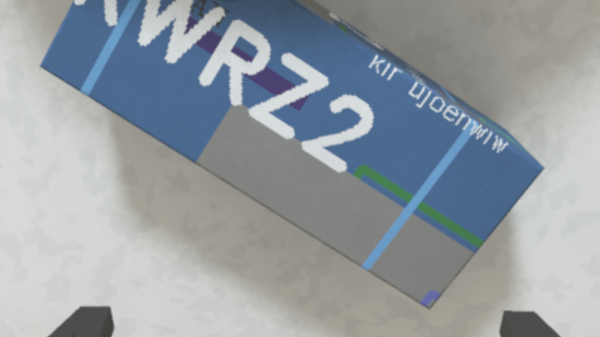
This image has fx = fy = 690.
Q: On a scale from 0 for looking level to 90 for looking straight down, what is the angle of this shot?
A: Approx. 73°
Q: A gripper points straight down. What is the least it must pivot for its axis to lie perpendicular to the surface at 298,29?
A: Approx. 0°
